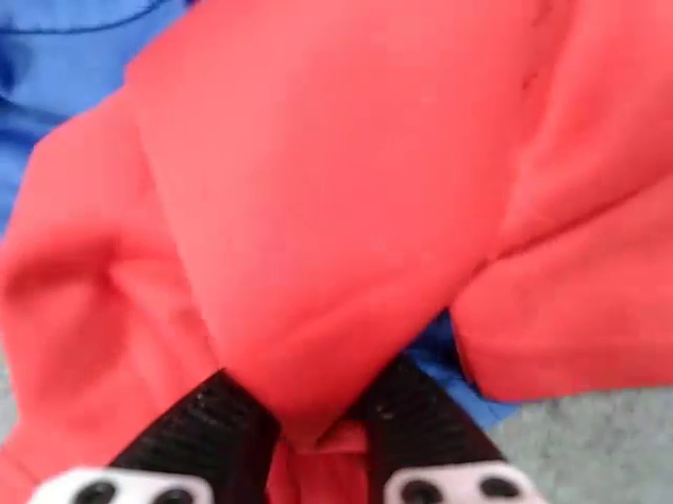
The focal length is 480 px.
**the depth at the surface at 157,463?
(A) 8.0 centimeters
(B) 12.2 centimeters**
(A)

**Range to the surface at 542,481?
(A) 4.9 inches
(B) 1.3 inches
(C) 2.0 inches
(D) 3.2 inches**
(A)

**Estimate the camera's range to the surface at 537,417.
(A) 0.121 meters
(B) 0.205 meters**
(A)

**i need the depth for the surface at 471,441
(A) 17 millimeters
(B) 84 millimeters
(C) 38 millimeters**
(B)

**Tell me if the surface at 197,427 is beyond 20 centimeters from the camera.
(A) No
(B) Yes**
(A)

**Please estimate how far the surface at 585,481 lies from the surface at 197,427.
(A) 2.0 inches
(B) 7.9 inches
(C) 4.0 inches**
(C)

